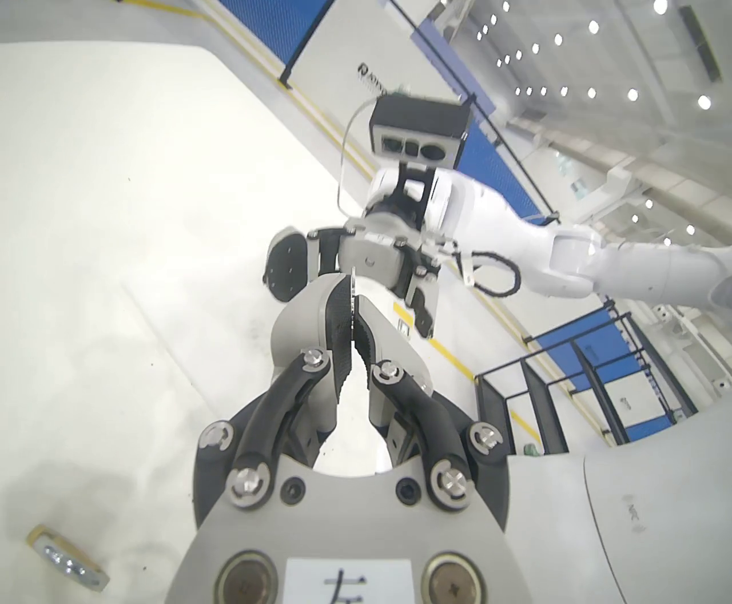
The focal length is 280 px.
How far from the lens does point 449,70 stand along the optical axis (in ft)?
6.483

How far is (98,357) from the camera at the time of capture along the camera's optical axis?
0.612 ft

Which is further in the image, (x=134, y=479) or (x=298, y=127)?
(x=298, y=127)

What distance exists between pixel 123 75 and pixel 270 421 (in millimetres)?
493

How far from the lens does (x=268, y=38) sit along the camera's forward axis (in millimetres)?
2106

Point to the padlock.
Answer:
[64, 563]

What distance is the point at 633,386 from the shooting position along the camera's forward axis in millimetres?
2993

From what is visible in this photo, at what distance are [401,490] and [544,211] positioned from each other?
3.114 meters

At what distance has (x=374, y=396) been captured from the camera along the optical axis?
8.8 centimetres

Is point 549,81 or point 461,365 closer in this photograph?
point 461,365

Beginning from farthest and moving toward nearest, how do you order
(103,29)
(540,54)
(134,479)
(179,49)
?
(540,54) > (103,29) > (179,49) > (134,479)

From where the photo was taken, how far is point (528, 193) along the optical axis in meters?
2.417

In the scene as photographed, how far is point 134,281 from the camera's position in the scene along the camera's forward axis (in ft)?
0.744

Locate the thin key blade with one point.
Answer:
(353, 285)

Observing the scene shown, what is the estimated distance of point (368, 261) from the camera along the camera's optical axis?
23.5 cm

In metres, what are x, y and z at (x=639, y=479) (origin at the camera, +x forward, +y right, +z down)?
(0.278, 0.324, 0.202)

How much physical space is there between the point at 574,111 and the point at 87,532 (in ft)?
23.619

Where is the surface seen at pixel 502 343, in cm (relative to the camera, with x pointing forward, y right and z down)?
(336.3, 183.1, 50.6)

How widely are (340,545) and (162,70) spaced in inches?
23.09
